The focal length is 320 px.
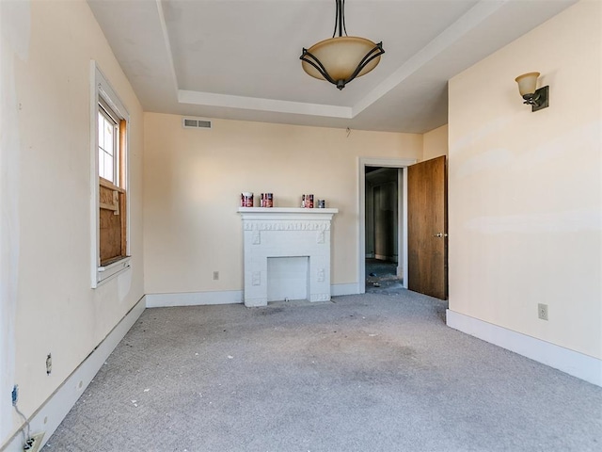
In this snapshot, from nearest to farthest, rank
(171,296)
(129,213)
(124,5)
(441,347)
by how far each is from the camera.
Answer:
(124,5) → (441,347) → (129,213) → (171,296)

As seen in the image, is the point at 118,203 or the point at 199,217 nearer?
the point at 118,203

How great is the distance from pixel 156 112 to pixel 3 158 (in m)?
3.24

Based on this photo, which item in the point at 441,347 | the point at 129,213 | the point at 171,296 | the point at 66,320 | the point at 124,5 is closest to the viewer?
the point at 66,320

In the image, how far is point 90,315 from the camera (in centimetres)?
217

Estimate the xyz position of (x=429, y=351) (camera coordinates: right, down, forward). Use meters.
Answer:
(1.05, 1.02, 2.62)

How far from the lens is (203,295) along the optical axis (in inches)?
170

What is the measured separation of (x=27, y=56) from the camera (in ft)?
4.68

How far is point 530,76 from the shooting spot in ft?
7.64

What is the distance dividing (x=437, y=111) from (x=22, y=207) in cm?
432

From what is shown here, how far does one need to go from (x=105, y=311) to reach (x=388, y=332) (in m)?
2.47

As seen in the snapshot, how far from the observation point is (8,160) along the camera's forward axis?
1.28 m

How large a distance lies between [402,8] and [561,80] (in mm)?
1239

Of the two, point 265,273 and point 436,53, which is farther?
point 265,273

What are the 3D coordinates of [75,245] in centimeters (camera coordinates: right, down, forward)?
(-136, 12, 195)

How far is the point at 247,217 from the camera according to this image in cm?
421

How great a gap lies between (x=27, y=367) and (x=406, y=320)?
3.18 meters

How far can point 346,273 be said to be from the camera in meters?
4.89

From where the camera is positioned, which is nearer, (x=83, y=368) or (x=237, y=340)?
(x=83, y=368)

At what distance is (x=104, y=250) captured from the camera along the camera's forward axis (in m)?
2.69

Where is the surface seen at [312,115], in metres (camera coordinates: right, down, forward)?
(0.16, -1.48, 4.30)

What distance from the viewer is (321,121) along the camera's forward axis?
4520 mm

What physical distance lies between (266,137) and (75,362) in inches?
137
